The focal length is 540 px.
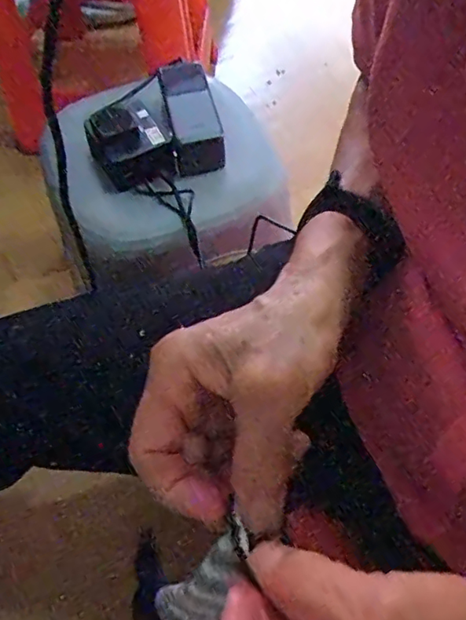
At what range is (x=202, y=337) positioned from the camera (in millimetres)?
230

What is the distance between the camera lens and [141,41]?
28.73 inches

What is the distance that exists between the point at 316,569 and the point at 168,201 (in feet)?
1.522

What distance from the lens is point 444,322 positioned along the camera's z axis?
28.0cm

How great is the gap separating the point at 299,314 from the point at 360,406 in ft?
0.274

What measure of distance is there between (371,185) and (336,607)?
21.6 centimetres

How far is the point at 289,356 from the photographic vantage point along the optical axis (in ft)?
0.723

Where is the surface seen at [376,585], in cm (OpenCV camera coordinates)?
(4.5, 8.7, 17.1)

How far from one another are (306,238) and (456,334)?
92 mm

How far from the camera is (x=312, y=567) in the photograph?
18.5cm

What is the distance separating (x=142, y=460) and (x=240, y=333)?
64 millimetres

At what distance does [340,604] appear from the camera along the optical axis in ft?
0.562

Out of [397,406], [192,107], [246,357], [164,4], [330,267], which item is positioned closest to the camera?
[246,357]

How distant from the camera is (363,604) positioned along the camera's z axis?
16.9cm

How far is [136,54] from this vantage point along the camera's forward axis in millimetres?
724

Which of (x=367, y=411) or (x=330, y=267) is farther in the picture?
(x=367, y=411)

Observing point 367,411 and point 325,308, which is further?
point 367,411

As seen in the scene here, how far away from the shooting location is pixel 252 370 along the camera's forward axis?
0.712 ft

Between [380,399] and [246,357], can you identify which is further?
[380,399]

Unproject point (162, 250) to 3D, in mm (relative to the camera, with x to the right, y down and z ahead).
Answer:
(-73, -61, 559)

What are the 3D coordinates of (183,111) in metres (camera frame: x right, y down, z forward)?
(-0.053, -0.213, 0.575)

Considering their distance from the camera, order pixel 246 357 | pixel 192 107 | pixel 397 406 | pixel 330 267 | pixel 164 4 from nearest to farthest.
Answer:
pixel 246 357 → pixel 330 267 → pixel 397 406 → pixel 192 107 → pixel 164 4
